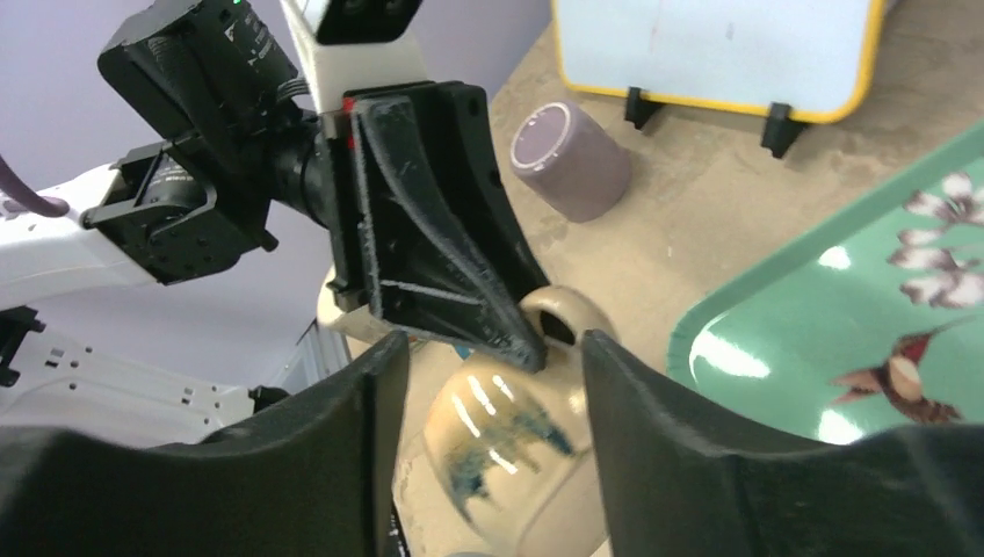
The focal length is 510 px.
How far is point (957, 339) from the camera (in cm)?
26.5
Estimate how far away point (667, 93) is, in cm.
44.2
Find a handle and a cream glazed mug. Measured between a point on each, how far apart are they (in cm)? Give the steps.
Handle: at (555, 301), depth ≈ 19.3 cm
Cream glazed mug: at (507, 429), depth ≈ 20.3 cm
Difference across the image ≈ 5.5 cm
Depth difference = 20.3 - 19.3 = 1.0 cm
Straight-line distance = sqrt(difference across the image^2 + depth difference^2) = sqrt(5.5^2 + 1.0^2) = 5.6 cm
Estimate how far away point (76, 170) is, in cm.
59.3
